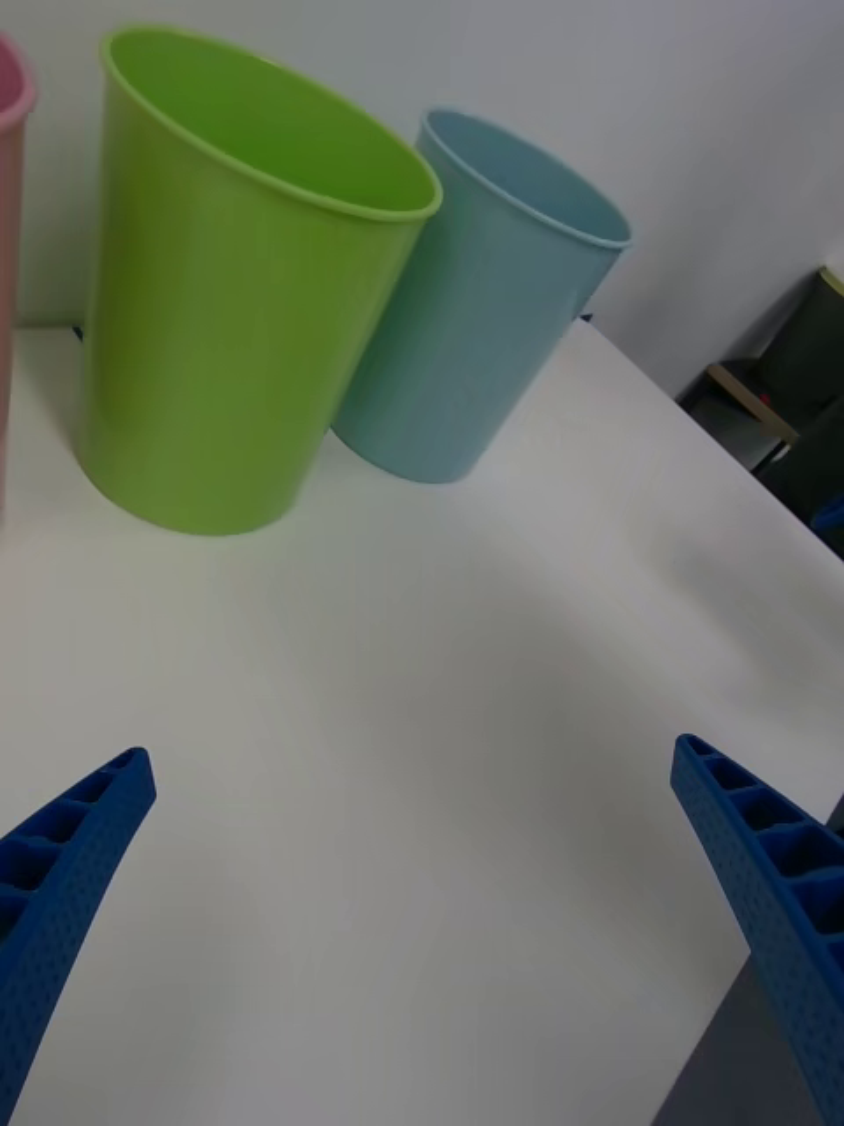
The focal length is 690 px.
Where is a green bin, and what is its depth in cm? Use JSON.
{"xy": [238, 289], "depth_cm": 31.5}
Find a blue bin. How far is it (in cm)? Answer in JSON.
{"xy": [475, 299], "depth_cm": 45.0}
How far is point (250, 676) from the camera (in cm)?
39.1
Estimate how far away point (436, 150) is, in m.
0.42
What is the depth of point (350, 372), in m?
0.41
